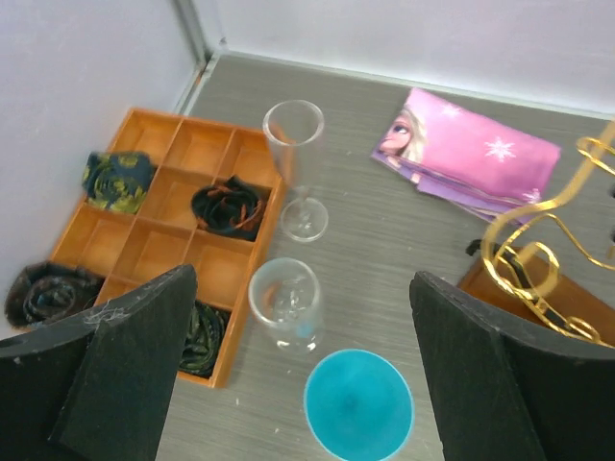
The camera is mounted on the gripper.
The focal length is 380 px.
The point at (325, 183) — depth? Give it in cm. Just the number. 55.9
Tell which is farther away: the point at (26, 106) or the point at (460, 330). point at (26, 106)
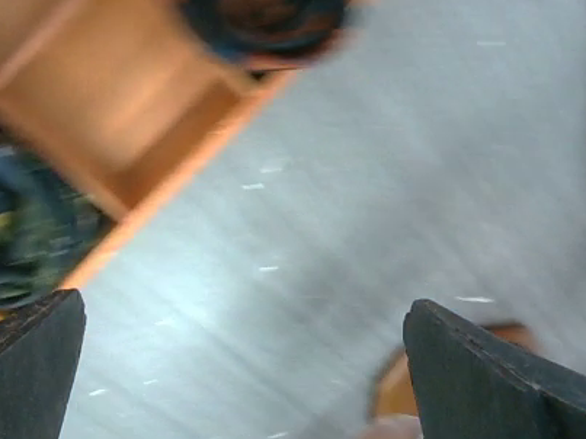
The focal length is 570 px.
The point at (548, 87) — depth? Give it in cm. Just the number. 37.0
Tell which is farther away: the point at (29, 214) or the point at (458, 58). point at (458, 58)
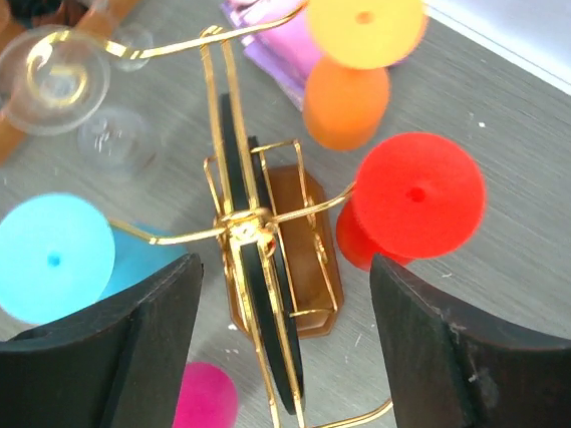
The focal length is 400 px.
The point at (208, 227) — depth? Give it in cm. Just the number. 51.0
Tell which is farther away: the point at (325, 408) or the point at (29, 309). point at (325, 408)
